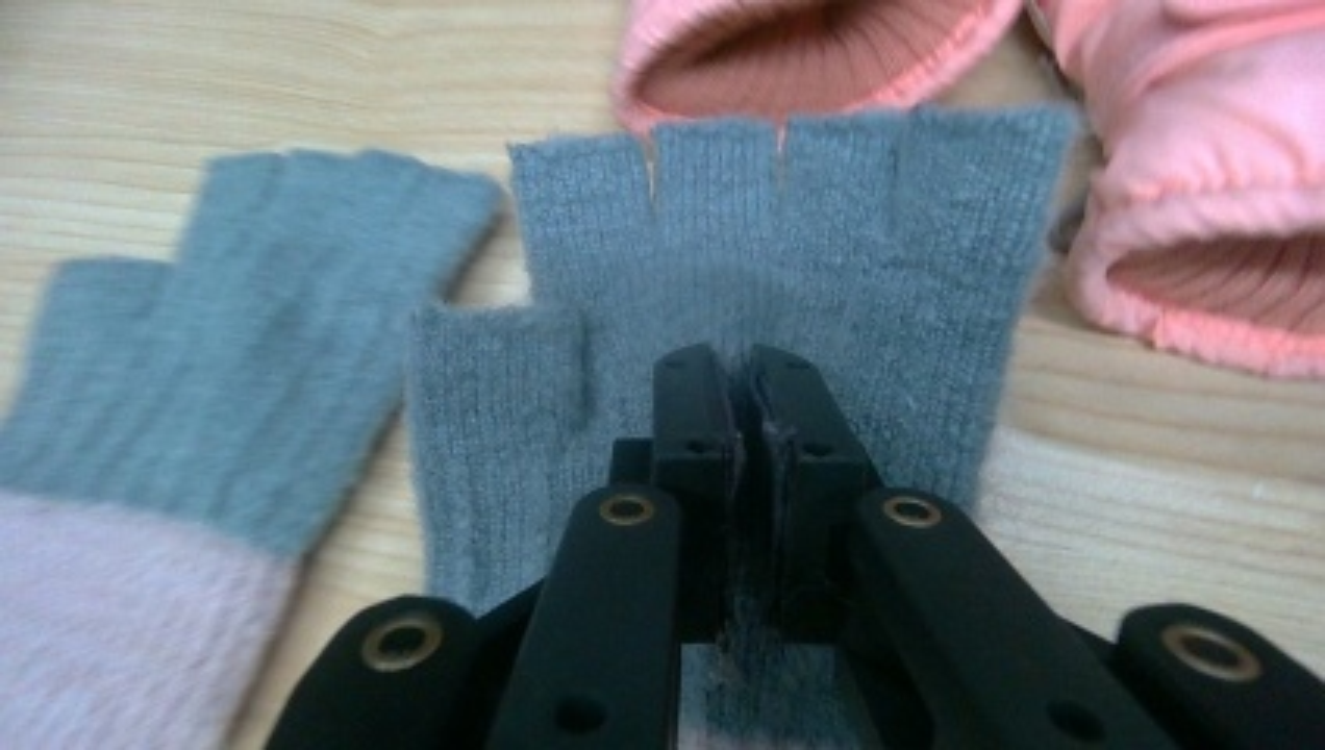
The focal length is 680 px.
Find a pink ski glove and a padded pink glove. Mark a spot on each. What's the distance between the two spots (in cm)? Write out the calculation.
Pink ski glove: pixel (767, 57), depth ≈ 16.1 cm
Padded pink glove: pixel (1198, 70), depth ≈ 12.1 cm
Offset across the image ≈ 7.4 cm
Depth offset = 16.1 - 12.1 = 4.0 cm
Distance = sqrt(offset across the image^2 + depth offset^2) = sqrt(7.4^2 + 4.0^2) = 8.4 cm
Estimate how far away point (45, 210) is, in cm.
20.5
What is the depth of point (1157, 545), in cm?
12.9
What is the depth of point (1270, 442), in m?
0.14
